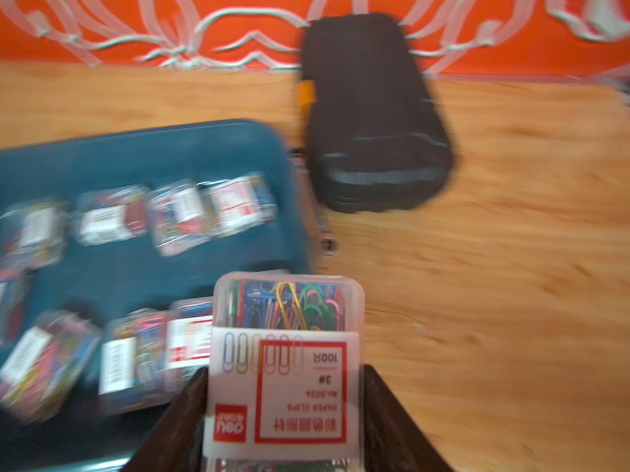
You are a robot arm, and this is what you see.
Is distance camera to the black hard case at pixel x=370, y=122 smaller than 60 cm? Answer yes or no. yes
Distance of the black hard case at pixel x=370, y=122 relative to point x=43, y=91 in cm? around 49.0 cm
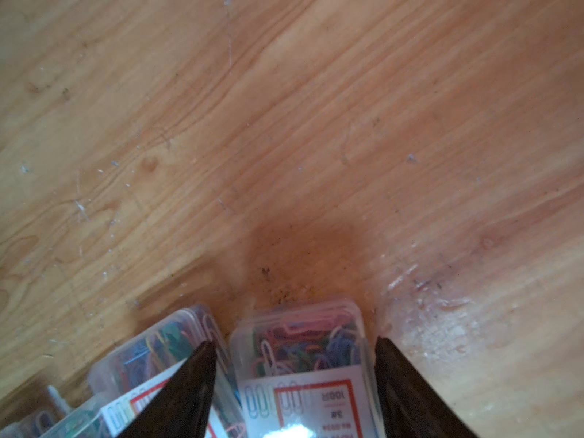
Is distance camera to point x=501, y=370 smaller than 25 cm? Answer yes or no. yes
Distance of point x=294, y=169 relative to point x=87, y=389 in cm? around 16.0 cm
